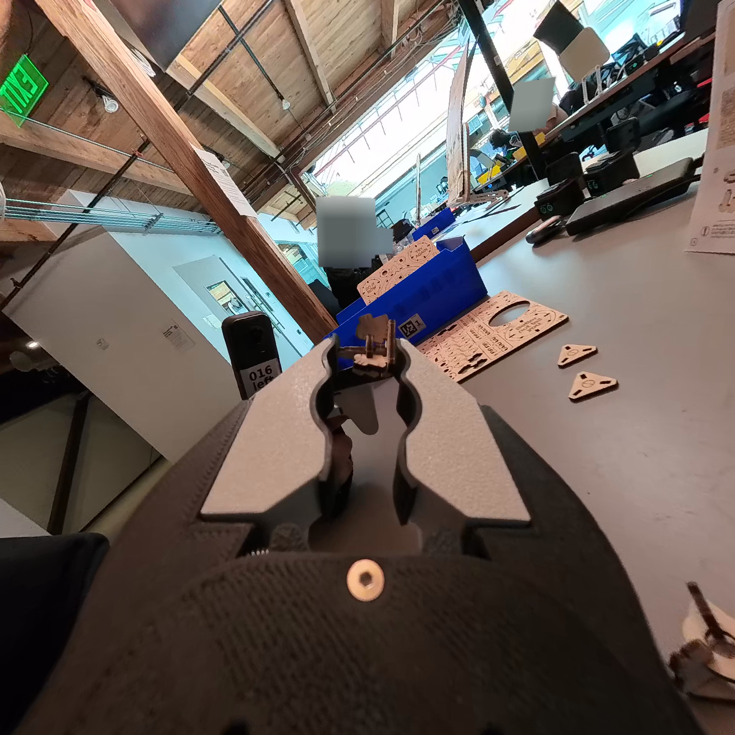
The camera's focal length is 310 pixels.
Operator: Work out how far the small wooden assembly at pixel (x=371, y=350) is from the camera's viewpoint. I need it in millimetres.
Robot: 140 millimeters
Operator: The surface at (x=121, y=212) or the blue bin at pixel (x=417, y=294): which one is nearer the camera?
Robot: the blue bin at pixel (x=417, y=294)
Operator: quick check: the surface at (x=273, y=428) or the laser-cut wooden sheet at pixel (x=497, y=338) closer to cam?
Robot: the surface at (x=273, y=428)
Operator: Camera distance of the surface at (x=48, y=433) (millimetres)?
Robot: 4720 millimeters
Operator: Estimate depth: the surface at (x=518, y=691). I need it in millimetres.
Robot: 40 millimeters
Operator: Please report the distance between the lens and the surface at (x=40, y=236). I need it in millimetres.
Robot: 3473 millimeters
